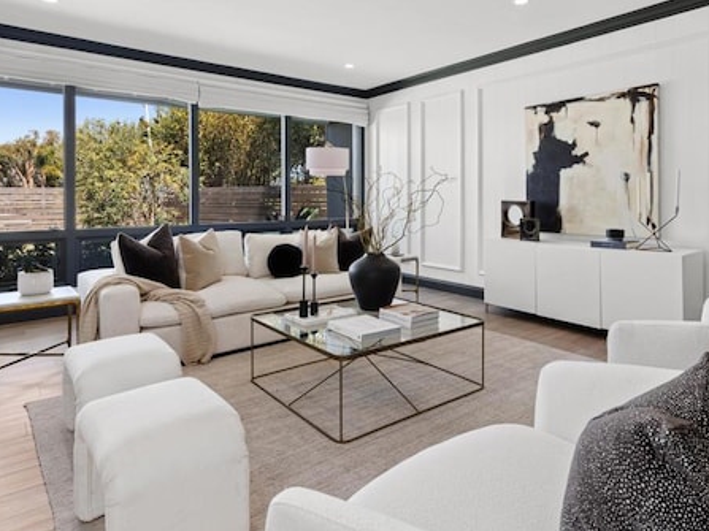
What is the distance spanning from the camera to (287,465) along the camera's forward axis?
2242 millimetres

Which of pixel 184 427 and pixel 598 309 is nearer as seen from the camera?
pixel 184 427

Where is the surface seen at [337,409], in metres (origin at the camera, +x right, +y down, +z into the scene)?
(-0.08, 0.76, 2.77)

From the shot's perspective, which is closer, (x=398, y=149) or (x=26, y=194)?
(x=26, y=194)

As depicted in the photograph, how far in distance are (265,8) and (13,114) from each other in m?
2.52

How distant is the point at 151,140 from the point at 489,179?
3492 mm

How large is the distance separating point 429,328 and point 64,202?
3.83 meters

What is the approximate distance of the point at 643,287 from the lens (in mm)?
3554

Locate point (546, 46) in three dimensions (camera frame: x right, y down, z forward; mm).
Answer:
(1756, -1995, 4474)

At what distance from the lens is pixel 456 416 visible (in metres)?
2.65

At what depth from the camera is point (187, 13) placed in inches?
160

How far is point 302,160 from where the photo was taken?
6.46m

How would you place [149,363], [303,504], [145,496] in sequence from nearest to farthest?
[303,504], [145,496], [149,363]

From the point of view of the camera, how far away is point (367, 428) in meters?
2.55

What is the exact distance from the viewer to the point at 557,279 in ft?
13.7

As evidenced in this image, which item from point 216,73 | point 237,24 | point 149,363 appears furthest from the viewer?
point 216,73

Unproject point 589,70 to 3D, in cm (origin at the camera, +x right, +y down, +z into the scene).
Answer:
(203, -168, 421)

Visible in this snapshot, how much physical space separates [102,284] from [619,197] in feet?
12.8

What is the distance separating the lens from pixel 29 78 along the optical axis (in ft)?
15.1

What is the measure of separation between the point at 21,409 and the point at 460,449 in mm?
2602

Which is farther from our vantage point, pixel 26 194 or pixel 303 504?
pixel 26 194

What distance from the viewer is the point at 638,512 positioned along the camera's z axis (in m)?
0.72

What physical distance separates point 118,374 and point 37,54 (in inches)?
145
